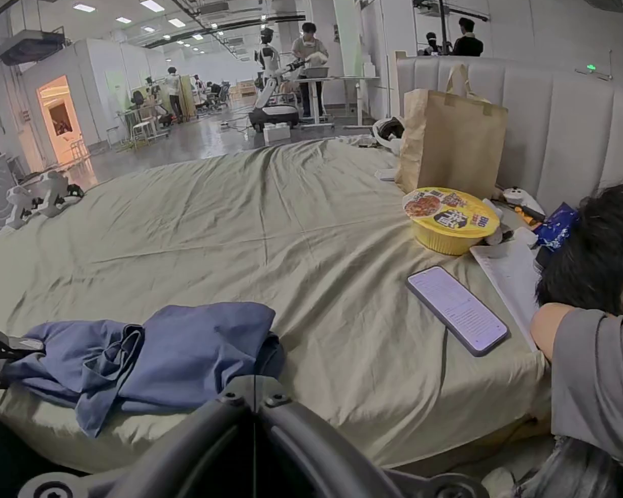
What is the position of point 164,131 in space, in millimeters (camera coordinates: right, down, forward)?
(-3026, -2587, 5284)

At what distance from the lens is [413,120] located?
562mm

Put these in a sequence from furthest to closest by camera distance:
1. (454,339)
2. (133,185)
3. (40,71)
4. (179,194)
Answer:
(40,71)
(133,185)
(179,194)
(454,339)

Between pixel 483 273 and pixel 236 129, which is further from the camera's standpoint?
pixel 236 129

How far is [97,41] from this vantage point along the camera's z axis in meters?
4.41

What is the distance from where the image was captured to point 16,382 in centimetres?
22.8

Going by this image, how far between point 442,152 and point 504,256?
0.822 feet

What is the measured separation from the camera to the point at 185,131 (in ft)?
17.22

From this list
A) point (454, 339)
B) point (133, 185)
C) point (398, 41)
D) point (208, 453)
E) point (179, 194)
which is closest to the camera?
point (208, 453)

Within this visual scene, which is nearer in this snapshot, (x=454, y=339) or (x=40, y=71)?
(x=454, y=339)

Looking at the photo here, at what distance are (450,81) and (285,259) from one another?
0.51 meters

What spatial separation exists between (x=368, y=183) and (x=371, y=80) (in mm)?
3807

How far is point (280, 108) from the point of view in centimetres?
382.0

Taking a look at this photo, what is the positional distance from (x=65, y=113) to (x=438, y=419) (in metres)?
8.35

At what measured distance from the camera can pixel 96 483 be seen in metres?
0.04

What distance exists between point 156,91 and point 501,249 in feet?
23.41

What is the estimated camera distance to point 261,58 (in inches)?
138.43

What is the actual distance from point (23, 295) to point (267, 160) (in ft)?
2.81

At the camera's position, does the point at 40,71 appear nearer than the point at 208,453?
No

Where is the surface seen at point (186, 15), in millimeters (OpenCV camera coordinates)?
(-2691, -5835, 5117)

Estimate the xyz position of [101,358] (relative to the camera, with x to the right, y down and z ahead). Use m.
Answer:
(-0.250, 0.135, 0.268)

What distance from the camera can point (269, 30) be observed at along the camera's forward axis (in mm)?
3425

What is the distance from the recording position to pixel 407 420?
266 millimetres
